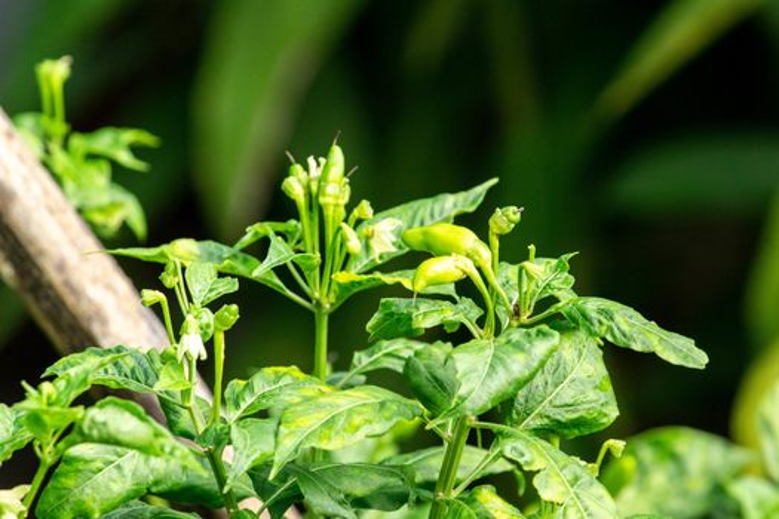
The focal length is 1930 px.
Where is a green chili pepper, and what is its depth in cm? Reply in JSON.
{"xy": [456, 245], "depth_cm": 57.9}
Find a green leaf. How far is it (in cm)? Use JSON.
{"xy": [206, 255], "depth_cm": 65.3}
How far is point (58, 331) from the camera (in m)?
0.79
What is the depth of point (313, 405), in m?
0.56
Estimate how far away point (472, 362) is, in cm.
55.2
